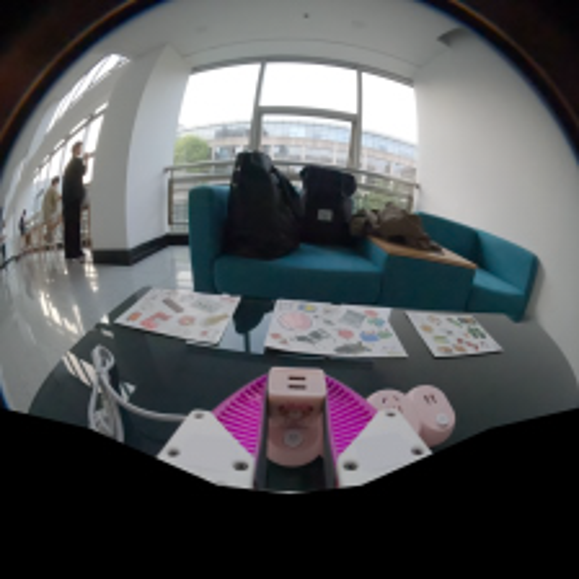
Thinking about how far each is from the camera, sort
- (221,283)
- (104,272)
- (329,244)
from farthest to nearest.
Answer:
1. (104,272)
2. (329,244)
3. (221,283)

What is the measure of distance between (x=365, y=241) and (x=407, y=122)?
104.12 inches

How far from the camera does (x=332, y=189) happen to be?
107.0 centimetres

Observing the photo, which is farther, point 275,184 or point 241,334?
point 275,184

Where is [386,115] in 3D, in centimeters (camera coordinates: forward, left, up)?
(209.4, -127.9, 230.8)

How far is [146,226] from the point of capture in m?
2.26

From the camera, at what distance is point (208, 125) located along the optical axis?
2.32 meters

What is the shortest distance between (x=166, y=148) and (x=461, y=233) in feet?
11.10

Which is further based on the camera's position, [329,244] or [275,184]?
[329,244]

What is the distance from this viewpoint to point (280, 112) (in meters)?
2.25

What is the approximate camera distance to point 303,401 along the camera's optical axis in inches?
5.64

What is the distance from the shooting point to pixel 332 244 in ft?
3.62

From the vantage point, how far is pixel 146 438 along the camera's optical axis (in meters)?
0.14

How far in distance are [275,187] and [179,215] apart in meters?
2.61

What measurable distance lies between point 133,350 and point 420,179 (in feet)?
10.07

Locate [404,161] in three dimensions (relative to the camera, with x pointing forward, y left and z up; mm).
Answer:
(2325, -1497, 1665)

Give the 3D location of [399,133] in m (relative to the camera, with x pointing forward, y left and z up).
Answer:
(2.176, -1.447, 2.061)

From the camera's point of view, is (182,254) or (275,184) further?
(182,254)

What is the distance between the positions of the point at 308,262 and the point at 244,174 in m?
0.38

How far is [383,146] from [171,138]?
111.97 inches

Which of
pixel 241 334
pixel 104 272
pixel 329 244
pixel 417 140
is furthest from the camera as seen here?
pixel 417 140

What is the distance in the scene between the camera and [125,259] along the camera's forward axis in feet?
6.49

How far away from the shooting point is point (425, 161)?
6.643 feet
